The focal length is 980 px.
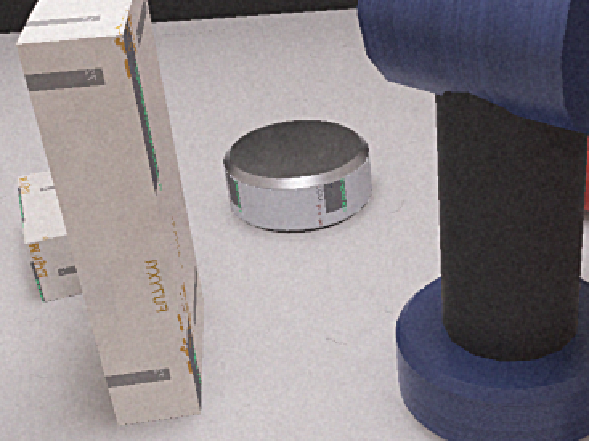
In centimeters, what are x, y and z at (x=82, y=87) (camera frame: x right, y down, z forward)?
(-7.3, -4.7, 36.0)

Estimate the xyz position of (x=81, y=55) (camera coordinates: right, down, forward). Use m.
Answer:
(-0.072, -0.057, 0.354)

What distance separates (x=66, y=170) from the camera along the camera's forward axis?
37.6 cm

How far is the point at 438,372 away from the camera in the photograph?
1.277 feet

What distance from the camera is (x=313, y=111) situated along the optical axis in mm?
709

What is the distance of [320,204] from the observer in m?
0.552

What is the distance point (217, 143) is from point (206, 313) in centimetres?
19.9

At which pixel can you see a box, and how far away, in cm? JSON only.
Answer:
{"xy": [119, 185], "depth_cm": 38.0}

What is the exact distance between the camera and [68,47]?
0.353 meters

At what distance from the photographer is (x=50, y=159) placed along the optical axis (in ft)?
1.225

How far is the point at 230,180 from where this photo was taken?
56.9cm

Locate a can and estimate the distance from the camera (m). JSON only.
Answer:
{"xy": [297, 175], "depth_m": 0.549}

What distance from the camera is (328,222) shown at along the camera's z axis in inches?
22.01
